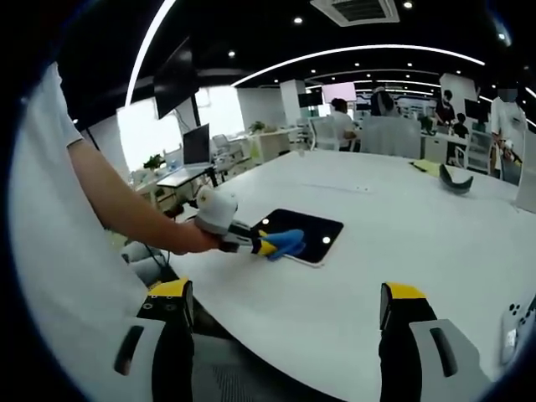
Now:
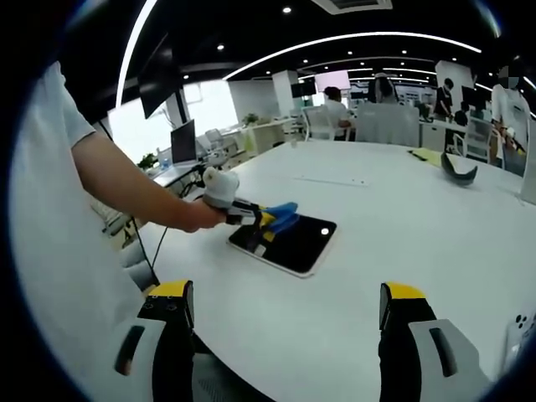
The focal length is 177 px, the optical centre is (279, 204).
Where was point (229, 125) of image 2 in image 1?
[236, 131]
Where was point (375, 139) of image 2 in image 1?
[379, 150]
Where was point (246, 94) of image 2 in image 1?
[254, 101]
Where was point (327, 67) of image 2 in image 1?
[334, 78]
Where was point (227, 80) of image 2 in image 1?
[235, 87]
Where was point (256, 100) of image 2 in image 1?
[263, 108]
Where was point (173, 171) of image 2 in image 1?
[184, 172]
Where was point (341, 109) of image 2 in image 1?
[346, 120]
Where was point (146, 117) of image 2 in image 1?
[160, 117]
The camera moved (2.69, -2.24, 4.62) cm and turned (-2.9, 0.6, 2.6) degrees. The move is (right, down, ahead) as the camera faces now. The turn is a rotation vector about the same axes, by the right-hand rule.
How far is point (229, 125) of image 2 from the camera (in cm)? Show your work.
Match in image 1: (236, 131)
Lens distortion: too large to triangulate
Estimated depth: about 496.0 cm
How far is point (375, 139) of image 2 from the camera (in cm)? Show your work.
Match in image 1: (379, 150)
Lens distortion: too large to triangulate
Estimated depth: about 98.4 cm
